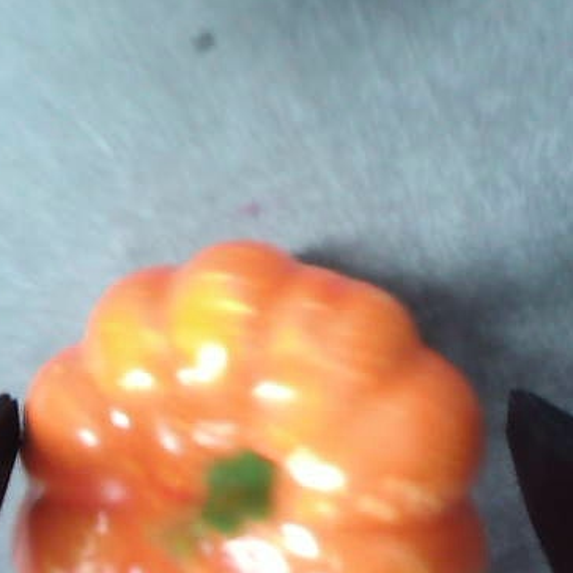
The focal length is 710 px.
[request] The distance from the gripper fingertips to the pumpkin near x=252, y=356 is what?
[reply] 0.021 m
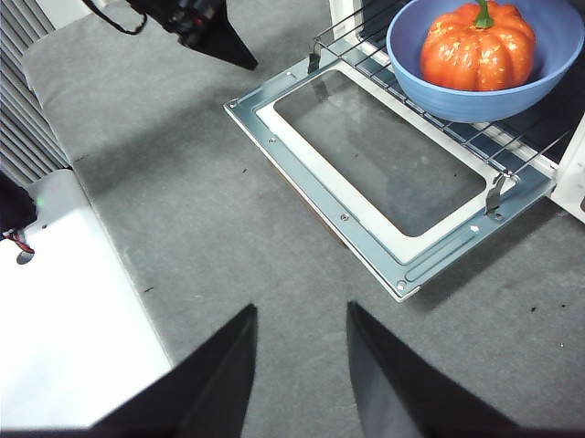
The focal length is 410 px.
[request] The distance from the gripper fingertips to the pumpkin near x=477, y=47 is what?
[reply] 0.258 m
